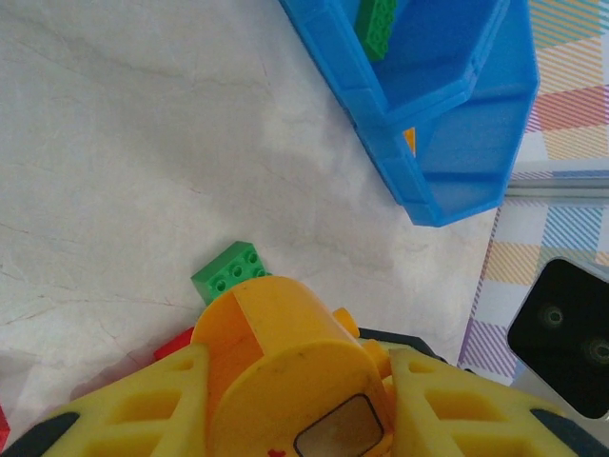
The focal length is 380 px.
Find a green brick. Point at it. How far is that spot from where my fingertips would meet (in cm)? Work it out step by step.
Where the fingertips would meet: pixel (302, 371), depth ≈ 9.3 cm
Green brick: pixel (230, 269), depth ≈ 26.6 cm
Ahead = object depth − fingertip depth = 26.6 − 9.3 = 17.3 cm
Right of the fingertips ≈ -4.9 cm
Down from the fingertips ≈ -0.7 cm
Straight-line distance = √(ahead² + right² + down²) = √(17.3² + (-4.9)² + (-0.7)²) = 18.0 cm
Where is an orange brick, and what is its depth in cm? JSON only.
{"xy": [286, 328], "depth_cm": 7.5}
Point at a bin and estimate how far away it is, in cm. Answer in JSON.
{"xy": [447, 162], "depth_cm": 46.5}
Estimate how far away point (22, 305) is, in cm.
19.5
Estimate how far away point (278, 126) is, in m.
0.312
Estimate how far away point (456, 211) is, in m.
0.414
